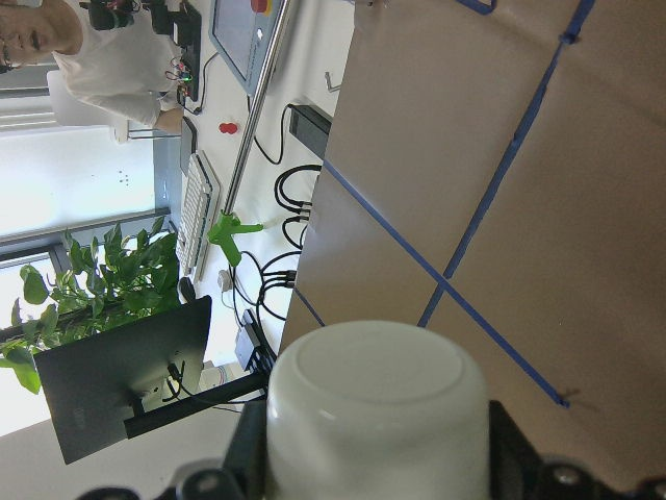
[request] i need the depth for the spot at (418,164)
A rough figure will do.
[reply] about 50 cm
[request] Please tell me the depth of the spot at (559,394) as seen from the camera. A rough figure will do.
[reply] about 43 cm
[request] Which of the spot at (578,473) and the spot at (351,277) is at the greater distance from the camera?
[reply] the spot at (351,277)
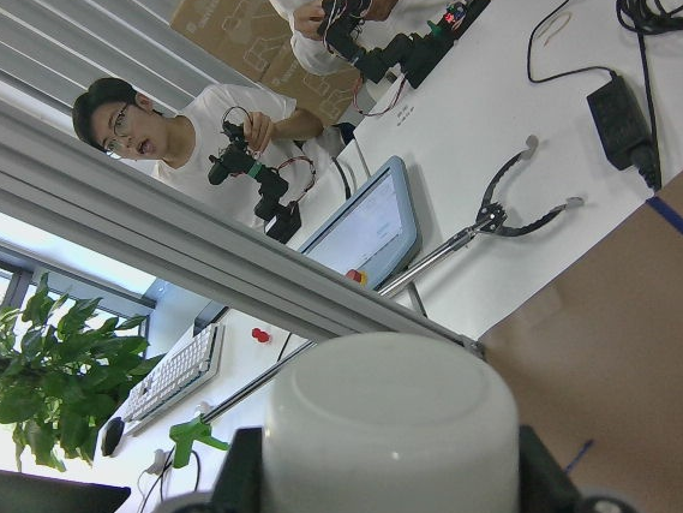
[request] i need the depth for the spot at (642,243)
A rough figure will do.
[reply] about 49 cm
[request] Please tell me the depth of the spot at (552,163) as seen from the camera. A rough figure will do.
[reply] about 71 cm
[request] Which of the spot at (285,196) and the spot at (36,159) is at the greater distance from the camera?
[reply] the spot at (285,196)
